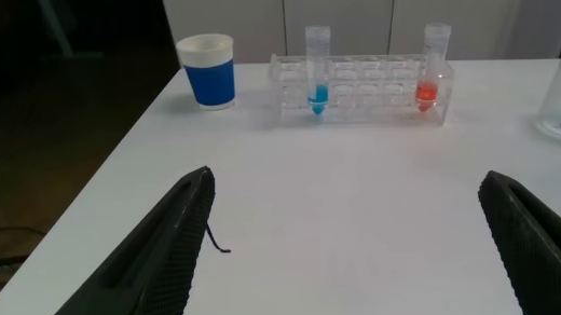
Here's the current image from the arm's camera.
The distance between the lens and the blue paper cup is 462 millimeters.
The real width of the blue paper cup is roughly 62 millimeters.
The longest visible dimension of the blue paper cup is 107 millimeters.
